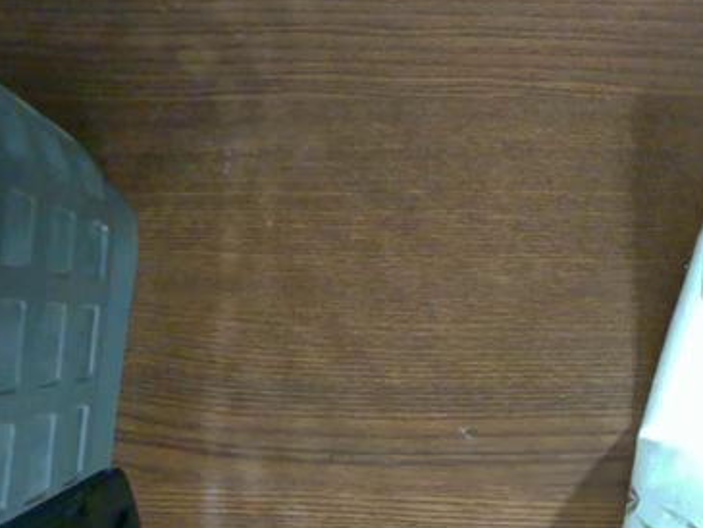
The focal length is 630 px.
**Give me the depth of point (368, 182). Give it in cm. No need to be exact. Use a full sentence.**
From the viewpoint of this photo, point (368, 182) is 28 centimetres away.

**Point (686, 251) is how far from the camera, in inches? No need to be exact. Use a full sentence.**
From the viewpoint of this photo, point (686, 251) is 10 inches away.

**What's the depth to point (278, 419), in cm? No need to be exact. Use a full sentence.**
The distance from the camera to point (278, 419) is 28 centimetres.

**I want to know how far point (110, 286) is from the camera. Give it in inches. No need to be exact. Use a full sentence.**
Point (110, 286) is at a depth of 11 inches.

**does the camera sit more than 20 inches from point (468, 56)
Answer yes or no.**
no

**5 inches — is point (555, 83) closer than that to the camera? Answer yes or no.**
no

